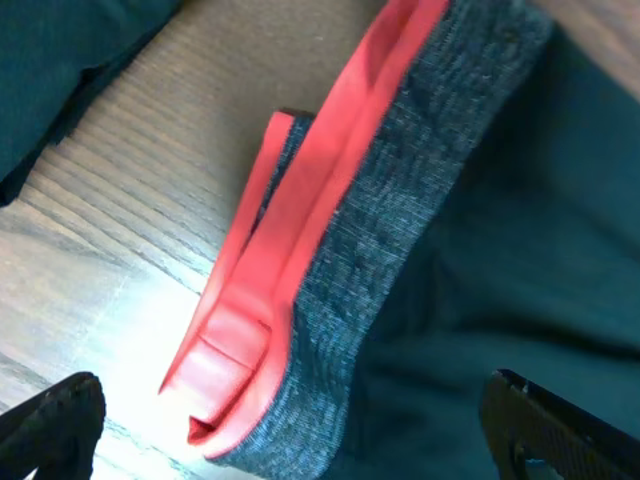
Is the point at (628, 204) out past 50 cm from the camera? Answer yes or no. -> No
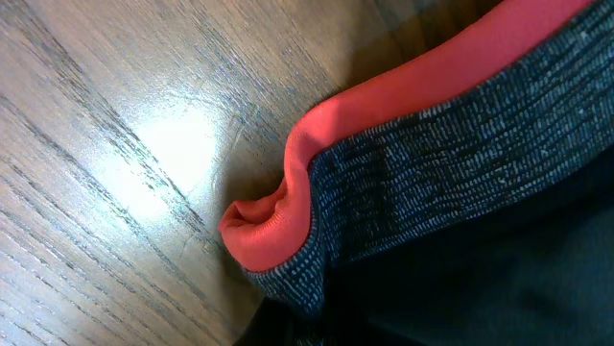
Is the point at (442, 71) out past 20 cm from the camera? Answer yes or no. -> No
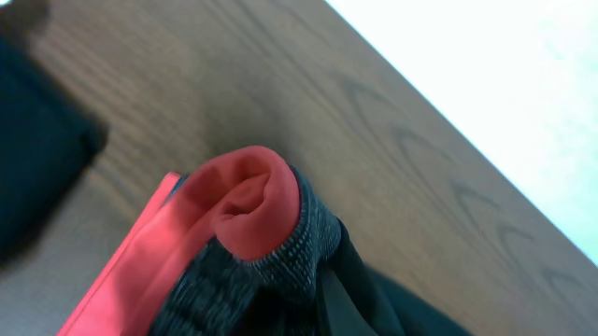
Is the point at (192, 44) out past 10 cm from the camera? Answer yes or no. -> Yes
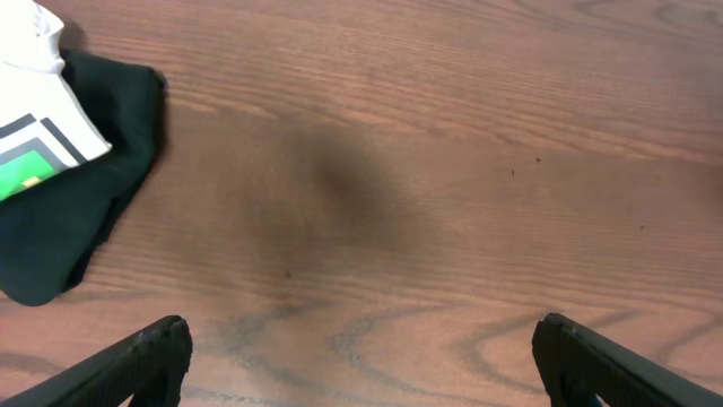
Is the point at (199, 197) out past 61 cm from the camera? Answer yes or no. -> No
